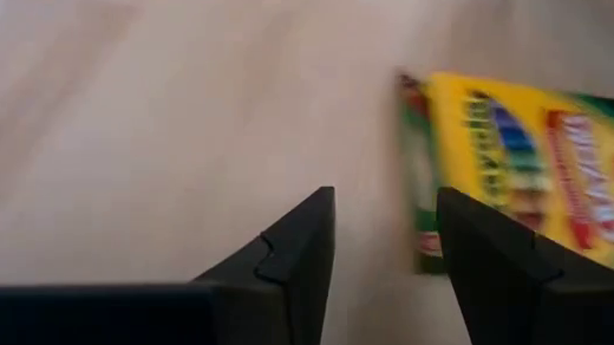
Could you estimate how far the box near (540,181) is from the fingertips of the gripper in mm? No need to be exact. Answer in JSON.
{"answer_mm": 57}
